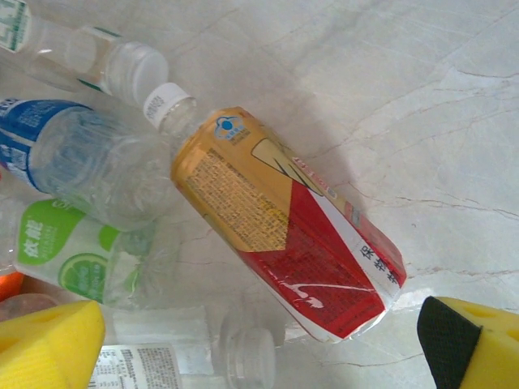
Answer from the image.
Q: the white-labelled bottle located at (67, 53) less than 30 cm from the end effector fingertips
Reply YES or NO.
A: YES
